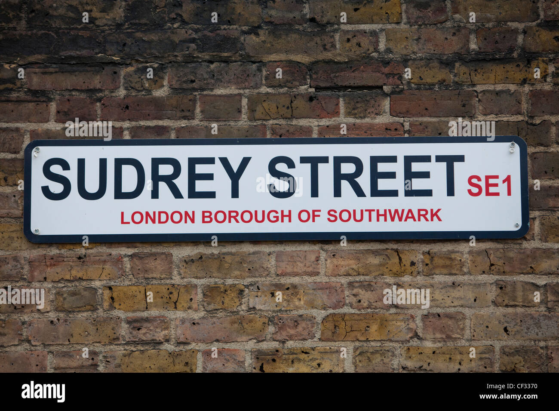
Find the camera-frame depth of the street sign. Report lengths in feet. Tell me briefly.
4.7 ft.

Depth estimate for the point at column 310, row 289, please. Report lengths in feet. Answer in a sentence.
It's roughly 4.8 ft from the lens.

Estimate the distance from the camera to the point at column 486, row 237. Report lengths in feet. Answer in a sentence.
I'd estimate 4.7 ft.

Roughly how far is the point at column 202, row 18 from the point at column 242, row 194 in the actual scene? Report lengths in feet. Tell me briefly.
Best guess: 1.4 ft.

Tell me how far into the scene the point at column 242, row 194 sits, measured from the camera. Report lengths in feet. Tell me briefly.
Looks like 4.8 ft.

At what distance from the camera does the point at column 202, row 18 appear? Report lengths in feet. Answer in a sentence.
I'd say 4.9 ft.

